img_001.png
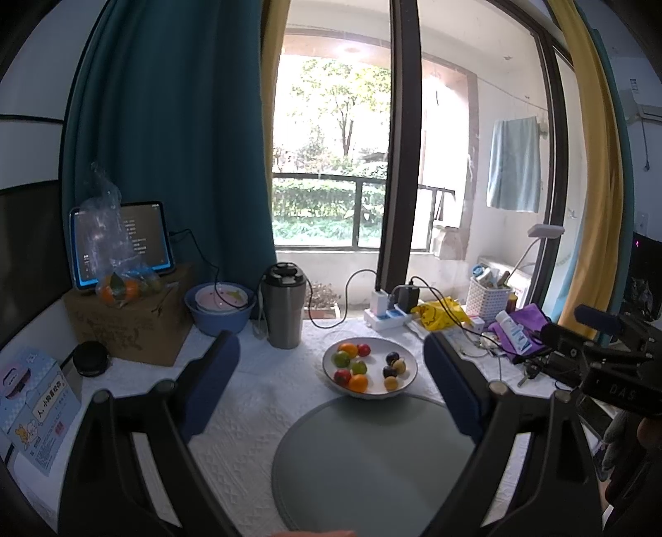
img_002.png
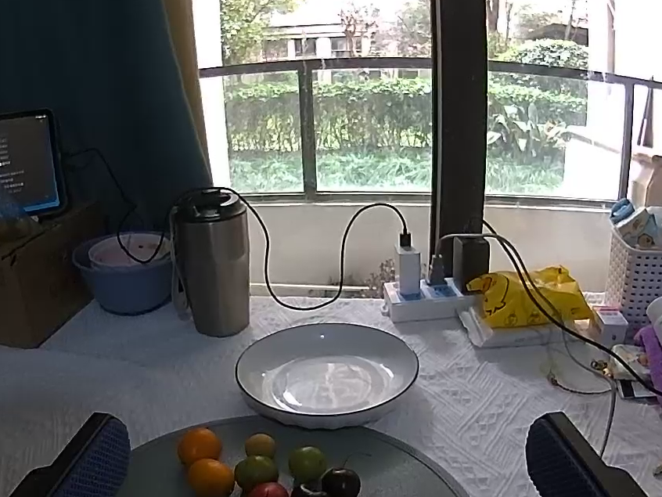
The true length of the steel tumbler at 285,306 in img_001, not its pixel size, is 18cm.
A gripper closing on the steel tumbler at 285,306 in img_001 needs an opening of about 9cm.
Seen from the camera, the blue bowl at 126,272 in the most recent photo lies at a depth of 58cm.
